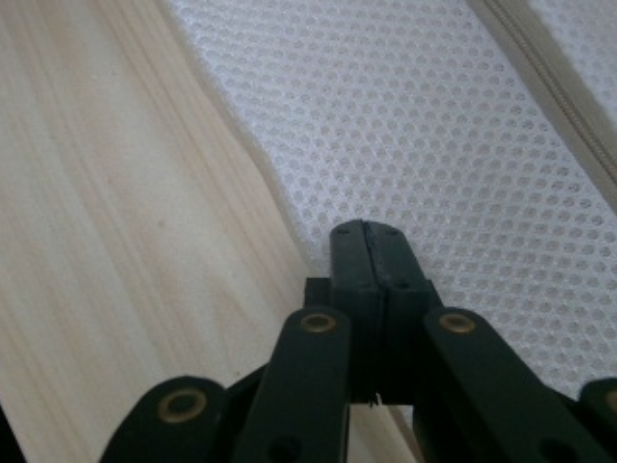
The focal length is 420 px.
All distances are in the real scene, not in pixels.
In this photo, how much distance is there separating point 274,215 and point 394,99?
0.044 m

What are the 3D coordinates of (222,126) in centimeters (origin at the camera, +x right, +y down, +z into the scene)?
(-2.4, -3.0, 12.0)

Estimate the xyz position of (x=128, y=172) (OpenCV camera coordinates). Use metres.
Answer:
(-0.051, -0.017, 0.121)

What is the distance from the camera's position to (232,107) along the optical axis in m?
0.120

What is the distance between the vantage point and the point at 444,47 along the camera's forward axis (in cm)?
11.3

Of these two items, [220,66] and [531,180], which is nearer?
[531,180]

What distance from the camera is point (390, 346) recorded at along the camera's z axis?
0.226 ft

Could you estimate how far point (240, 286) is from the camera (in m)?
0.114

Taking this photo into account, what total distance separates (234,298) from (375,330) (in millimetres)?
55

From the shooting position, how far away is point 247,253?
0.115 m

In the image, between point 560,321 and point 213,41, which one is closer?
point 560,321

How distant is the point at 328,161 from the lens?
0.107 meters

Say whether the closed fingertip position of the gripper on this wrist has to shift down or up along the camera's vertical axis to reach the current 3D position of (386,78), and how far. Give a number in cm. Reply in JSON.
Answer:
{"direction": "up", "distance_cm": 4.7}

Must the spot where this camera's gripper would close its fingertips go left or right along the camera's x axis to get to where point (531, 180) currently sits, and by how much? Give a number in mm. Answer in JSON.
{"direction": "right", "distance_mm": 41}

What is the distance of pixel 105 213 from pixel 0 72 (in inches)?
2.18

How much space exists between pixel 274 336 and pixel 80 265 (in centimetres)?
5.8

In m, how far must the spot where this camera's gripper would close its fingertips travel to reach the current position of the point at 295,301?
0.021

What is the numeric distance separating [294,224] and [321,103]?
33 mm

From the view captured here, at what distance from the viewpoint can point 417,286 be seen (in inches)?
2.70

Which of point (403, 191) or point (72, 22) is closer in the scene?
point (403, 191)

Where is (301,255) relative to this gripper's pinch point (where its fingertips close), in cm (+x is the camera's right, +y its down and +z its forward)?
(-1.6, 0.0, 0.2)

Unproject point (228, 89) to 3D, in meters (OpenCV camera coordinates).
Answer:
(-0.023, -0.041, 0.121)

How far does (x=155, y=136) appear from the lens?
122mm

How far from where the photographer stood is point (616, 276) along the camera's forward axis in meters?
0.096

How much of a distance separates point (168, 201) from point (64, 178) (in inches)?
1.25
